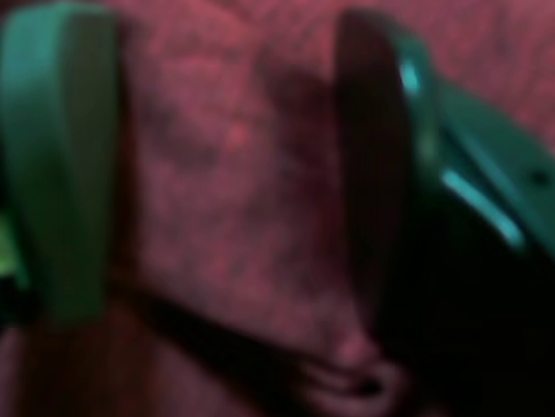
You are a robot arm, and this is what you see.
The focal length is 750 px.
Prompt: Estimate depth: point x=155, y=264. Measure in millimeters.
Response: about 110mm

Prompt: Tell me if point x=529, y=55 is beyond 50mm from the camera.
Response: yes

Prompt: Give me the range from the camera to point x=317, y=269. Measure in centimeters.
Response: about 10.9cm

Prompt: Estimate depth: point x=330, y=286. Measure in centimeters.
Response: about 10.9cm

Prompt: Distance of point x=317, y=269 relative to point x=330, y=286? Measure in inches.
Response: about 0.1in

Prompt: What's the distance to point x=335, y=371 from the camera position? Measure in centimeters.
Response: about 10.6cm

